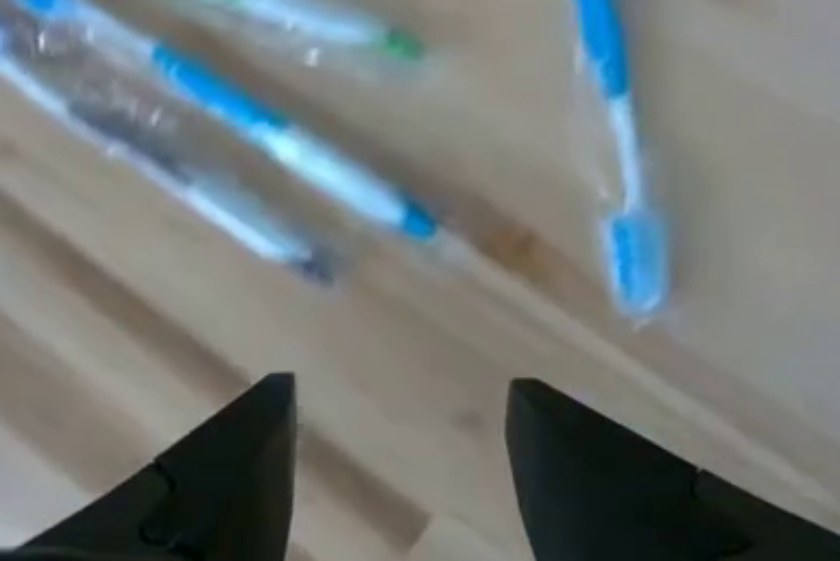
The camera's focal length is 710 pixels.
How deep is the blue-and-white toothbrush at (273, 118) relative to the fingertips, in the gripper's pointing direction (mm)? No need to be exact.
Approx. 155 millimeters.
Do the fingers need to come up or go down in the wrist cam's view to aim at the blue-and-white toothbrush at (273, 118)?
Up.
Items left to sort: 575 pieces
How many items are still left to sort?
575 pieces
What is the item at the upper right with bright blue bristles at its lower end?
It is a toothbrush in a clear wrapper.
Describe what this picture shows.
A blurry close view from above a wooden surface shows several plastic-wrapped toothbrushes lying on it, with two dark gripper fingers at the bottom edge.
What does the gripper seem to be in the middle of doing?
It seems to be getting ready to pick up wrapped items from the surface.
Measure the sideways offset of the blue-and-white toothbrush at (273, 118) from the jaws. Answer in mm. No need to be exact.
Left: 35 millimeters.
